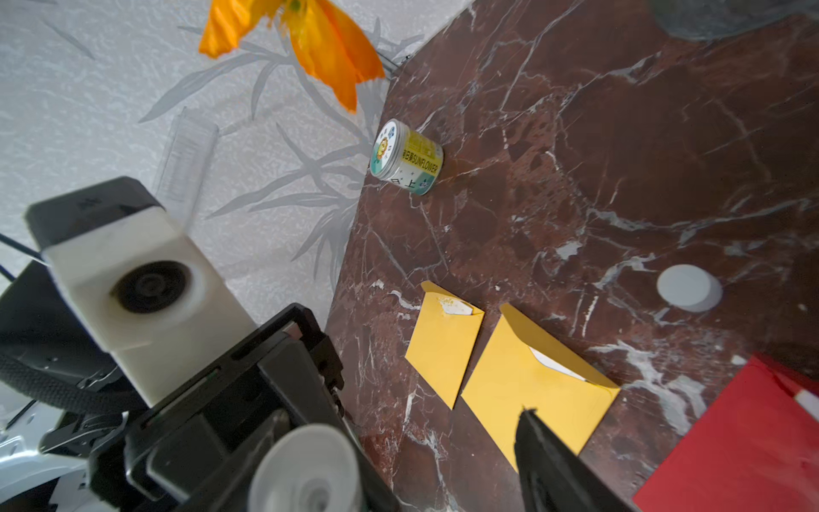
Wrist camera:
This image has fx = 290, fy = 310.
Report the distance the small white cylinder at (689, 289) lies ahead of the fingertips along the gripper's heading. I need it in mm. Roughly 81 mm.
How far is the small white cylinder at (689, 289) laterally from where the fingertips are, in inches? 6.6 in to the right.
